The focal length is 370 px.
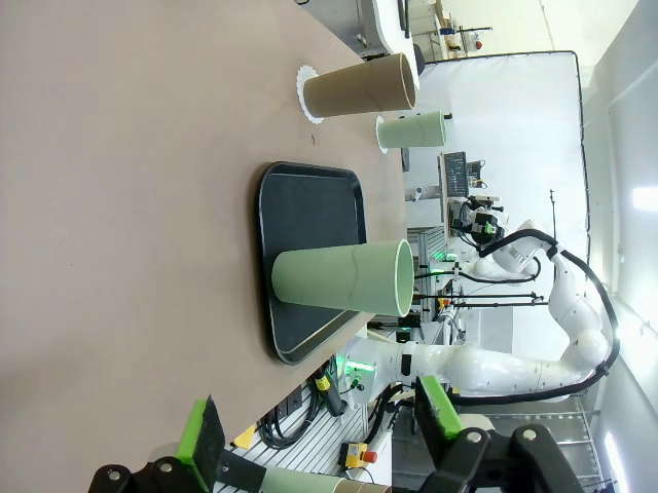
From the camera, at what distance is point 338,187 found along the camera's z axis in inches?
25.08

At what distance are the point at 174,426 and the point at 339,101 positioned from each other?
18.54 inches

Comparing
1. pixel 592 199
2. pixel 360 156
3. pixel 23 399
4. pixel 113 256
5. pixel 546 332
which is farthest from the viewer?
pixel 592 199

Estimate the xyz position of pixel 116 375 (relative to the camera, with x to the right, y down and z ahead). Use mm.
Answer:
(-161, 95, 252)

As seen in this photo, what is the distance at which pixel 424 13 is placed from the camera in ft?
9.72

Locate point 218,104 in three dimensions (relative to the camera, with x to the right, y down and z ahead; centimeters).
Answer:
(-10.9, -15.9, 36.2)

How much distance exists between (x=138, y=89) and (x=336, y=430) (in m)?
0.94

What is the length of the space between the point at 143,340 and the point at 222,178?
0.18m

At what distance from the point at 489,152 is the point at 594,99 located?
142.4 centimetres

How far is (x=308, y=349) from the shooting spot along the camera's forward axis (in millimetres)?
516

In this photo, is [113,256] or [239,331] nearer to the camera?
[113,256]

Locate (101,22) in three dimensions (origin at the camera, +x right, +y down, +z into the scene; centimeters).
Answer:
(-17.6, -18.5, 21.8)

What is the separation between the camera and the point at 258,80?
0.42 m

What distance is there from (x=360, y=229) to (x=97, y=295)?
0.55m

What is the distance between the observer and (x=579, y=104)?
2.31m

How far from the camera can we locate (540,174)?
2585 millimetres

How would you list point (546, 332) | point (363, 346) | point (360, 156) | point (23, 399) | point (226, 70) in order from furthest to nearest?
point (546, 332) > point (363, 346) > point (360, 156) > point (226, 70) > point (23, 399)

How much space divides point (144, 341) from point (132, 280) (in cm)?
5.2

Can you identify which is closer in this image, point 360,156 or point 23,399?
point 23,399

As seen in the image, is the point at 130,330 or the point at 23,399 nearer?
the point at 23,399

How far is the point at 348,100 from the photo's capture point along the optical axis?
20.12 inches

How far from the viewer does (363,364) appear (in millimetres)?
935

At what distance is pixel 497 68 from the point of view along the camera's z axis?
98.58 inches
